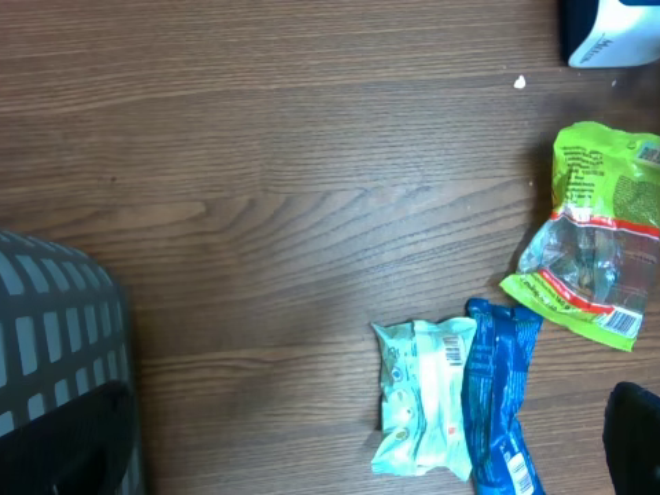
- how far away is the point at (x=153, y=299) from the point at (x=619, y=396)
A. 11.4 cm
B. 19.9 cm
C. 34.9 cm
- C.
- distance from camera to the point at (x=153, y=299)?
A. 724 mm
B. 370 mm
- B.
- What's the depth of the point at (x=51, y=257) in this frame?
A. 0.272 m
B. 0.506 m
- A.
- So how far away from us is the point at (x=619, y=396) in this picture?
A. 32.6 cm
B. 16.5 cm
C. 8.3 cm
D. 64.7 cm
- C.
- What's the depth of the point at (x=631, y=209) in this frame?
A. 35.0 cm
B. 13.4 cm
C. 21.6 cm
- A.
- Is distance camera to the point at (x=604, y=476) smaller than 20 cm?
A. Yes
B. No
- B.
